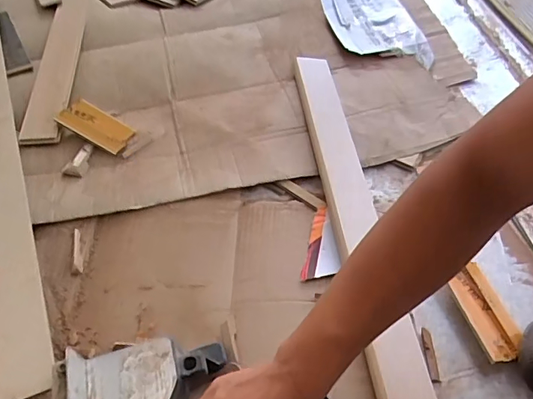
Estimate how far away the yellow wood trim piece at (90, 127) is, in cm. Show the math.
Endpoints: (62, 110), (125, 148)
Physical span ≈ 12.3 cm
Span in pixels = √((125 - 62)² + (148 - 110)²) = 74 px
Focal length ≈ 470 px
Distance from the camera = focal length · physical span / span in pixels = 470 · 12.3 / 74 = 78.1 cm
